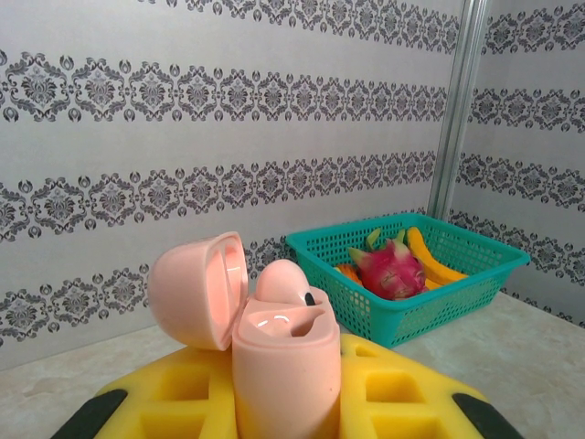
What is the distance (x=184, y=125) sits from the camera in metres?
0.488

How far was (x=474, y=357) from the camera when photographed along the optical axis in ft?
1.671

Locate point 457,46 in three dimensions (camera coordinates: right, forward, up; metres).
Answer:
(0.359, 0.747, 0.370)

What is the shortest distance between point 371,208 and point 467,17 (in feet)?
1.417

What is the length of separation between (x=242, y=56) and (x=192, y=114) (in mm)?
111

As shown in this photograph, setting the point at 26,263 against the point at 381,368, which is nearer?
the point at 381,368

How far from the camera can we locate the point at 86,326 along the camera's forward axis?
0.490 m

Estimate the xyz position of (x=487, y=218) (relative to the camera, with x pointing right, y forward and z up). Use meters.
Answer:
(0.437, 0.775, 0.010)

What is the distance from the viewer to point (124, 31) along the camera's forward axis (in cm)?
41.7

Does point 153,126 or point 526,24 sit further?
point 526,24

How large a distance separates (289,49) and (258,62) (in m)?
0.058

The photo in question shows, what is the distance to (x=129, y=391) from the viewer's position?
2.50 inches

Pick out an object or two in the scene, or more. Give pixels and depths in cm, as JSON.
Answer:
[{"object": "case", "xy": [285, 366], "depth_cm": 5.9}]

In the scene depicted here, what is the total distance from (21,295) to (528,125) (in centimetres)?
87.3

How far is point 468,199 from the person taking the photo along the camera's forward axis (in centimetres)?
80.5

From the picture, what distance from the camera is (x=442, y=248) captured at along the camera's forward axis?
0.727 m

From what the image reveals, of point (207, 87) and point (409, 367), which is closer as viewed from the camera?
point (409, 367)

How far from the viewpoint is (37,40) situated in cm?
37.6
